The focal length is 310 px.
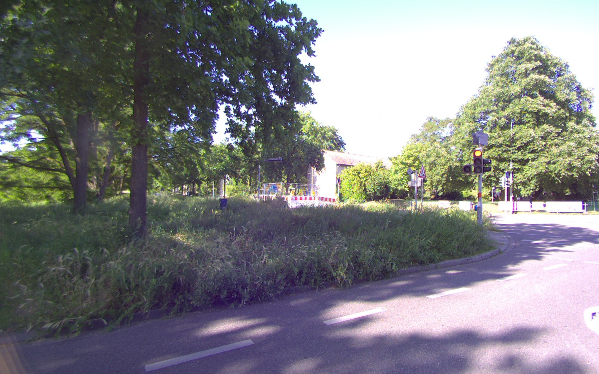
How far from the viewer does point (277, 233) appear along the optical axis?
24.6ft

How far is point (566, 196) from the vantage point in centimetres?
3180

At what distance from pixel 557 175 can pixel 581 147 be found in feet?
10.1

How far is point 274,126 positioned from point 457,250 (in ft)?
17.8

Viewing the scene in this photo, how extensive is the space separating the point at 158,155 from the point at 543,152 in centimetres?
3631

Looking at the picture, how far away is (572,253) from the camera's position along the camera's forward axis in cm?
792

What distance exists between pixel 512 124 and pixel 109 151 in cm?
3489

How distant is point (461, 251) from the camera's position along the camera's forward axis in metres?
7.66

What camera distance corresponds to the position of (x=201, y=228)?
25.6 feet

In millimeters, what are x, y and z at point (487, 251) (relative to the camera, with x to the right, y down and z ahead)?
(4892, 1583, 8081)

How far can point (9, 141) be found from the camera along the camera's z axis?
19.1 metres

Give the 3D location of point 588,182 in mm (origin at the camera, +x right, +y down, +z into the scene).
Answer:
(25240, -611, 27068)

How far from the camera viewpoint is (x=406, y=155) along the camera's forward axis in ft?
137

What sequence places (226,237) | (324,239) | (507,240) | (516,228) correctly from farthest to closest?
(516,228)
(507,240)
(324,239)
(226,237)

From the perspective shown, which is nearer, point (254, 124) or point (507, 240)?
point (254, 124)

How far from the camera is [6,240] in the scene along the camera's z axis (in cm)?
471

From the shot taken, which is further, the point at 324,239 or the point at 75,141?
the point at 75,141

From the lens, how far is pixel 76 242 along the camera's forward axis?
4696 millimetres

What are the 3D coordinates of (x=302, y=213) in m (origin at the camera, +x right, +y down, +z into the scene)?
(0.02, 0.69, 9.06)

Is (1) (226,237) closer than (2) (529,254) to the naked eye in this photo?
Yes

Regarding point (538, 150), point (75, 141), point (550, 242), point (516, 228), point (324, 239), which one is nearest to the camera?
point (324, 239)

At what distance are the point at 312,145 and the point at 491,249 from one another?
978 inches

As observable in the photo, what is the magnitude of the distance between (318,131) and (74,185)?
23222mm
